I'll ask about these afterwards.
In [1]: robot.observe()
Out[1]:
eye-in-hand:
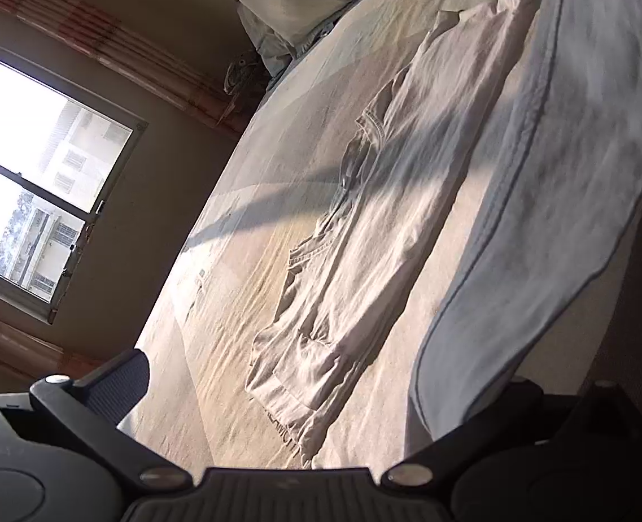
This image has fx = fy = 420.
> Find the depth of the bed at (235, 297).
23.5 inches
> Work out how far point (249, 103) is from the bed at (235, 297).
56.9 inches
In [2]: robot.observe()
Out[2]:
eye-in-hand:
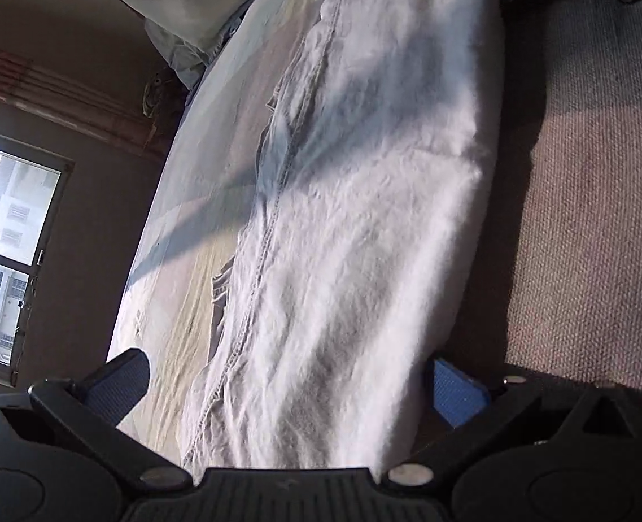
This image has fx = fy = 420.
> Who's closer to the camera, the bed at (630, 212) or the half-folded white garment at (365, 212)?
the bed
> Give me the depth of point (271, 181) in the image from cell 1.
29.0 inches
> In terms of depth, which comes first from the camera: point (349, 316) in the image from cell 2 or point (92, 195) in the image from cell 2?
point (349, 316) in the image from cell 2
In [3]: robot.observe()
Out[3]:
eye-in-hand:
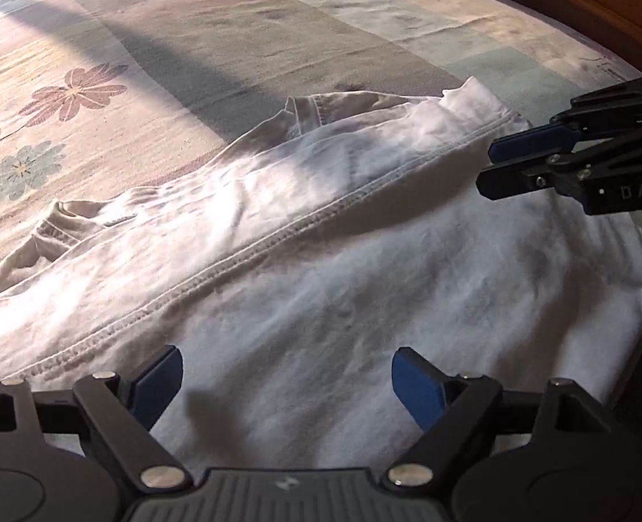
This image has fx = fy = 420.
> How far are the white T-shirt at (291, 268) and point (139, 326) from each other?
3.0 inches
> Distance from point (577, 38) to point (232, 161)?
26.2 inches
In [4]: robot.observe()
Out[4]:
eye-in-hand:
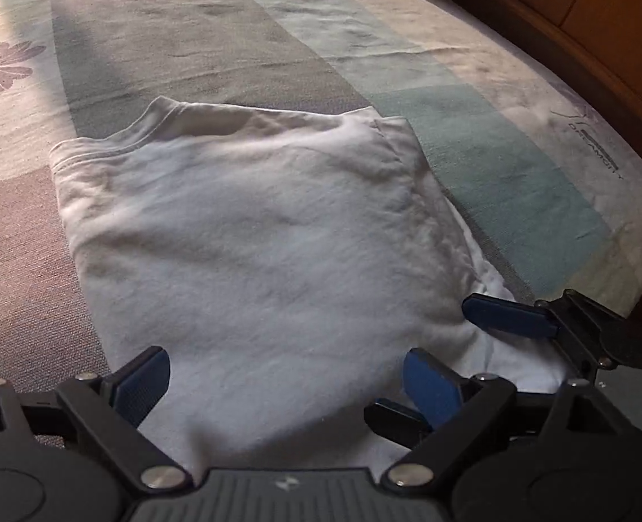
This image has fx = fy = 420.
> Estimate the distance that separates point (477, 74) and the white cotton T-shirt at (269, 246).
15.4 inches
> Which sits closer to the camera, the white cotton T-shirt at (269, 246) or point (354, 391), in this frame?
point (354, 391)
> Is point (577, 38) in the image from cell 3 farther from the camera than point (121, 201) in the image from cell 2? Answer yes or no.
no
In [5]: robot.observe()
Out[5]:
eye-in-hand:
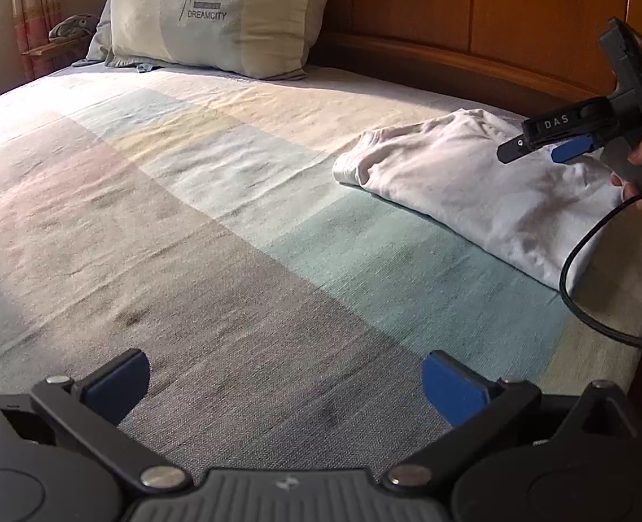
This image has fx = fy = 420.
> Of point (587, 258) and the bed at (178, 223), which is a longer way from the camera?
the bed at (178, 223)
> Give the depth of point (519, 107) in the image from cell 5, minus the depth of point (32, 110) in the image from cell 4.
13.3 inches
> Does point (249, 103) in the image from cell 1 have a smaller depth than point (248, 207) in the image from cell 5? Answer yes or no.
no
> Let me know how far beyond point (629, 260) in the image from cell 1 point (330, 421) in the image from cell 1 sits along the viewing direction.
5.4 inches
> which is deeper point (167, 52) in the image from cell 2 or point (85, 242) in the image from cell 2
point (85, 242) in the image from cell 2
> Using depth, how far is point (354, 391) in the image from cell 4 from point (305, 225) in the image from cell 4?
3.8 inches
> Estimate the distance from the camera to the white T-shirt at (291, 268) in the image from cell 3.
7.9 inches
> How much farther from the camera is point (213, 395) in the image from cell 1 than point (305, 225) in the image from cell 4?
10.1 inches
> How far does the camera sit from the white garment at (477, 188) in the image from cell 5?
14.3 inches
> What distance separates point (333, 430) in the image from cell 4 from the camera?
6.9 inches
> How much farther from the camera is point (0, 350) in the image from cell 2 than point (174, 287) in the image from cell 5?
64.4 inches
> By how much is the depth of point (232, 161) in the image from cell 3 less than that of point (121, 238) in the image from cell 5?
4.0 inches
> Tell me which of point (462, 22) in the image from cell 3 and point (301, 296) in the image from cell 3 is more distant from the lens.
point (462, 22) in the image from cell 3
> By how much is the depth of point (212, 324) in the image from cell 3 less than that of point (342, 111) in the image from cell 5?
15.3 inches
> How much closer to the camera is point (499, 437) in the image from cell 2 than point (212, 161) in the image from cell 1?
90.4 inches
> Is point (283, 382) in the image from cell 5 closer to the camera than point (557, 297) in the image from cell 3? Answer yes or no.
no
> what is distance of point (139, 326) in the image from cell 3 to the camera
6.8 inches
